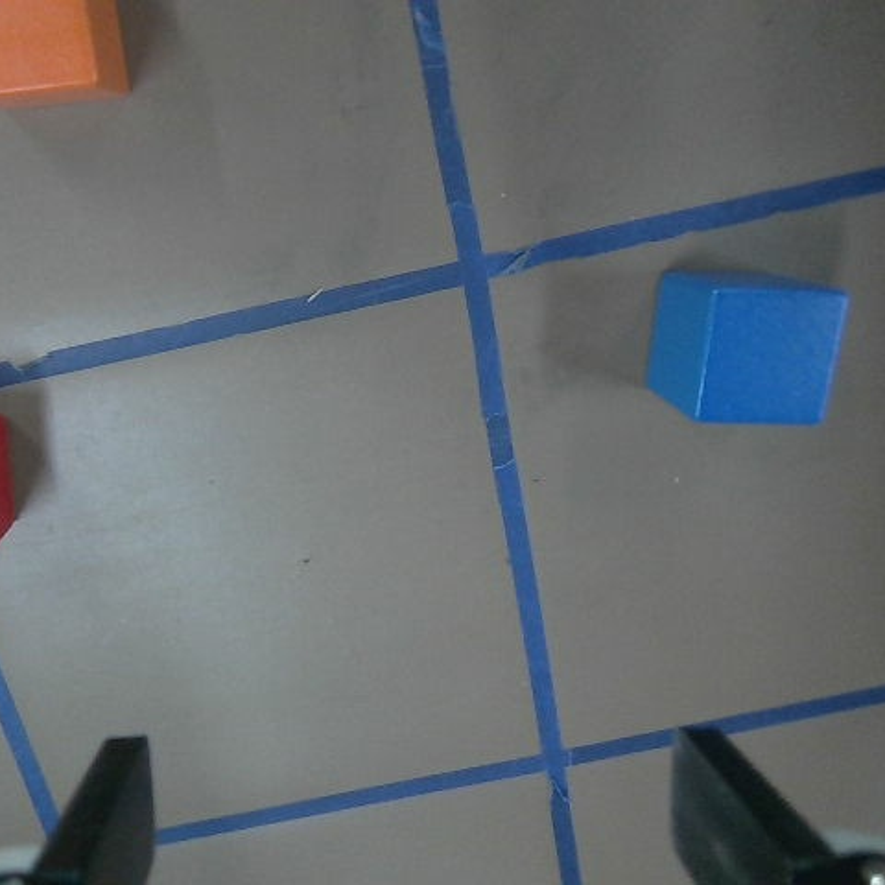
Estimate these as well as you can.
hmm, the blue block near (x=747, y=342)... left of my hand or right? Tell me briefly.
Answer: Right, no doubt.
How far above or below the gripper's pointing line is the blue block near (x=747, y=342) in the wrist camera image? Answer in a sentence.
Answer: That's 7.7 centimeters up, gripper frame.
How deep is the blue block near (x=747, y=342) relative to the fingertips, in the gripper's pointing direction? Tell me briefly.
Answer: 15.1 centimeters in the pointing direction.
